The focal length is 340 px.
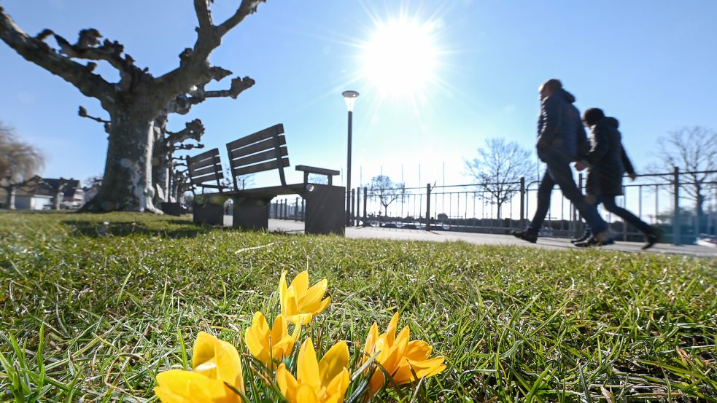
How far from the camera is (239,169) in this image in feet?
19.5

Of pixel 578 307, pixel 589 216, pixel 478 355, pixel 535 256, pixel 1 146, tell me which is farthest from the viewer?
pixel 1 146

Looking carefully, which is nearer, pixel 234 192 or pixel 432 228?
pixel 234 192

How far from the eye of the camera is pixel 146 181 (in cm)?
1152

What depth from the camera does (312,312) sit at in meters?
0.50

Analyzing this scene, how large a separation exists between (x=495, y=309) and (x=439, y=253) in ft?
4.42

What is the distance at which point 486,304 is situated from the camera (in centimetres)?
121

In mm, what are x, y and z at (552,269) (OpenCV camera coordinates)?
(1151, 402, 1990)

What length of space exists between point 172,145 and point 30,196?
192ft

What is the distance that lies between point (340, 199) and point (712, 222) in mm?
9194

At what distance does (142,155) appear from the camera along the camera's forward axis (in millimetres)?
11234

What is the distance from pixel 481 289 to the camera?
4.42ft

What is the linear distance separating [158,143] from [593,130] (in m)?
18.7

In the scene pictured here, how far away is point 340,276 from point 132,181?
11959mm

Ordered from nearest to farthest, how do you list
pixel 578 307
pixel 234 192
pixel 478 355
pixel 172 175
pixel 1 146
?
pixel 478 355 < pixel 578 307 < pixel 234 192 < pixel 172 175 < pixel 1 146

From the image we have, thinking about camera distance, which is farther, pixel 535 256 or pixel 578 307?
pixel 535 256

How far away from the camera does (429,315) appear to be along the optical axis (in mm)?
1058

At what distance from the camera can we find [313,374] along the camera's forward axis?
0.33 metres

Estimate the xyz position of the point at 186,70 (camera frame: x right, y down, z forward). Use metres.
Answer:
(-5.58, -4.25, 10.87)

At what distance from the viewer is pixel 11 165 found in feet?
128

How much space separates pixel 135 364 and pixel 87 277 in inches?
37.9

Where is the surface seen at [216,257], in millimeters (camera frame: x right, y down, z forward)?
(-805, 320, 1909)
